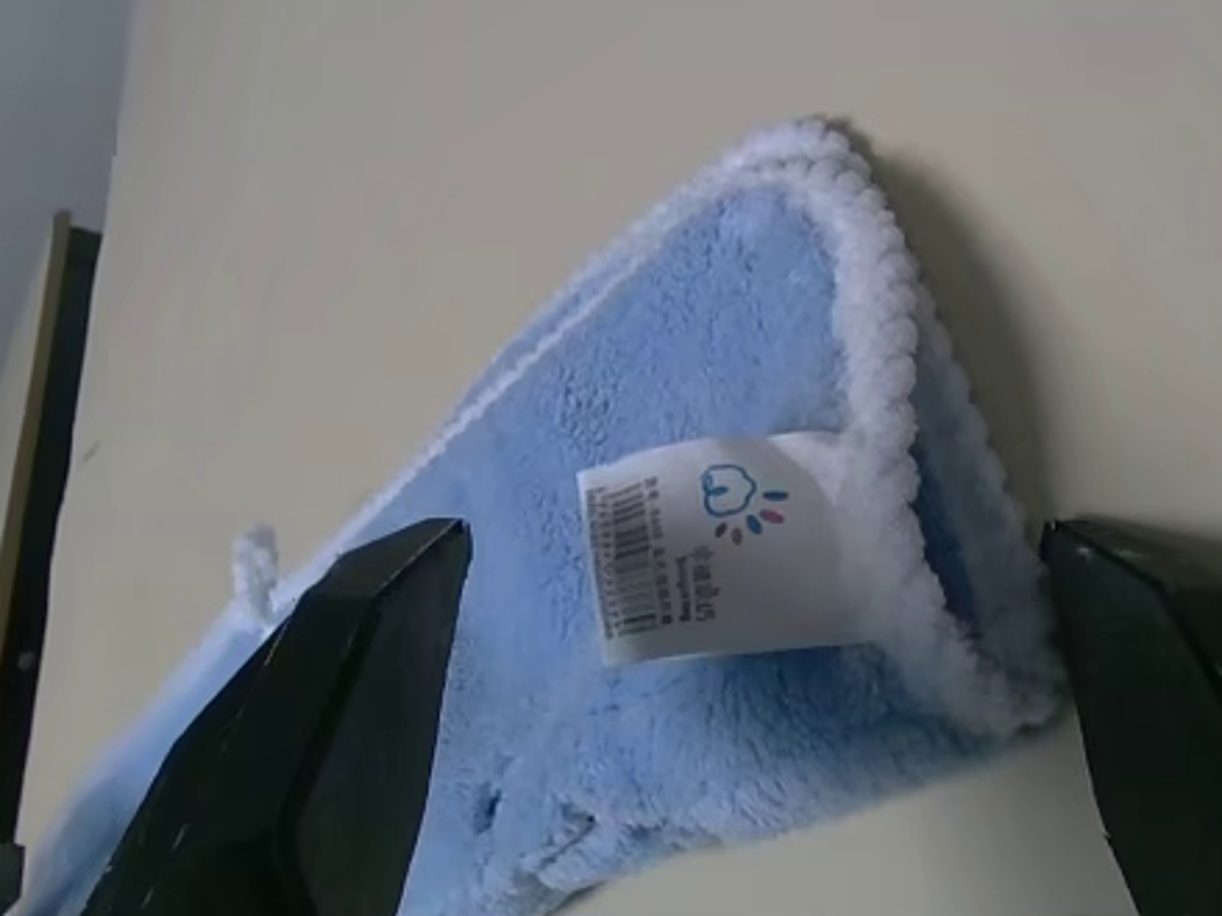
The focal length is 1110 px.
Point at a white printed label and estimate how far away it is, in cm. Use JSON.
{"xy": [719, 547], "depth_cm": 10.7}
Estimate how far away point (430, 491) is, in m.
0.20
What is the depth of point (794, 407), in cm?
12.6
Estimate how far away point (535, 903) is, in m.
0.15
